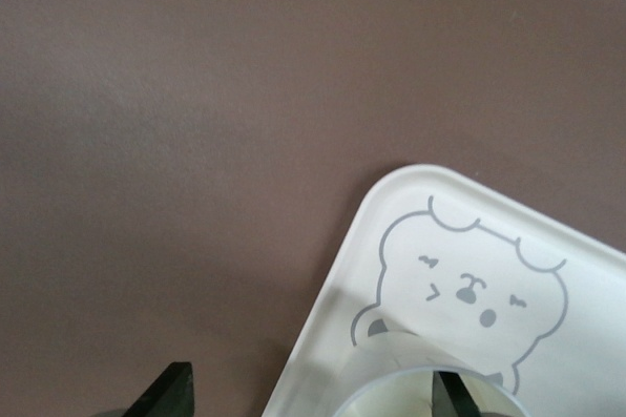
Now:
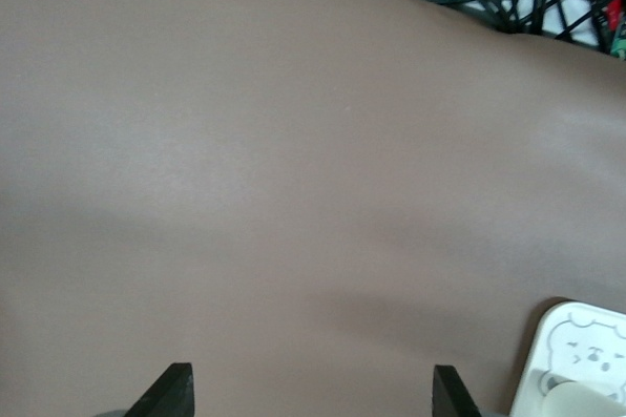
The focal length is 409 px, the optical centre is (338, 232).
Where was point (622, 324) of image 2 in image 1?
[534, 238]
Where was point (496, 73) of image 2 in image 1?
out of view
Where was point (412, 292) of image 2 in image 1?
[132, 103]
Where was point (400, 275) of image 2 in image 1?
[115, 67]
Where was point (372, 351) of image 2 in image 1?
[43, 204]
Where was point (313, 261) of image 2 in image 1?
out of view
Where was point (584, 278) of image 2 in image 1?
[472, 138]
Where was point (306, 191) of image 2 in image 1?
out of view
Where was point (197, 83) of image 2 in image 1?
out of view
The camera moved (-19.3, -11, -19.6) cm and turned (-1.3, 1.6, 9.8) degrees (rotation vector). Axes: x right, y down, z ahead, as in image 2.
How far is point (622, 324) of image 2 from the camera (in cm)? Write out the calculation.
Match in image 1: (534, 238)
Lens distortion: small
Without the rotation = (534, 238) rotated by (1.3, -1.6, -9.8) degrees = (518, 197)
Disparity in y = 197 - 324 = -127 px
Pixels from centre = 197 - 232 = -35 px
Depth = (focal length · move down - pixels from centre · move ahead) / disparity = (409 · (-11) - (-35) · (-19.6)) / (-127) = (-4499 - 686) / (-127) = -5185 / (-127) = 40.8 cm
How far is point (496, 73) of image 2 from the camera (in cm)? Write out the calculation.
Match in image 1: out of view, so can't triangulate
Estimated depth ≈ 38.5 cm
